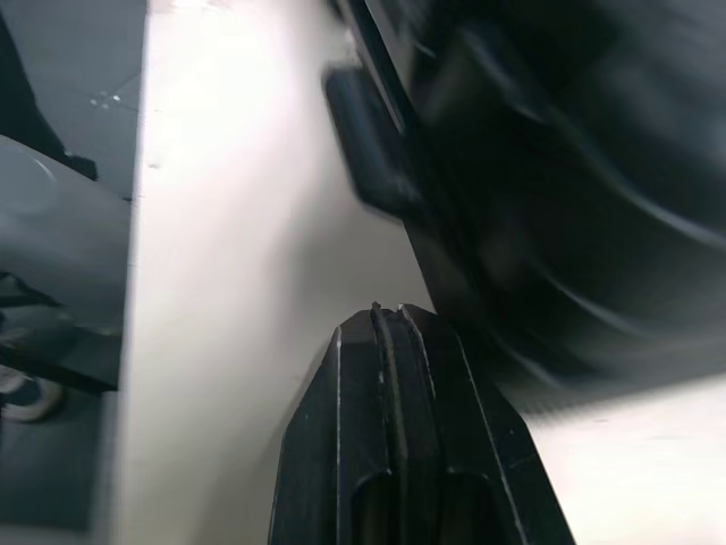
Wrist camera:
Question: What distance is the surface at x=158, y=83 from the camera at?
Answer: 146 mm

Question: What distance is the surface at x=461, y=401 from the camera at?
Answer: 63 mm

Question: What distance is the surface at x=194, y=363 from the camera at?
Answer: 95 mm

Question: What distance is the surface at x=168, y=226 from the camera at?
Answer: 115 mm

Question: What distance is the surface at x=234, y=428 from the camera at?
Answer: 88 mm

Question: What distance is the surface at x=550, y=369 from the camera at?
Answer: 72 mm

Question: Could you work out the distance between the surface at x=234, y=428 and the surface at x=158, y=83?
Answer: 118 mm

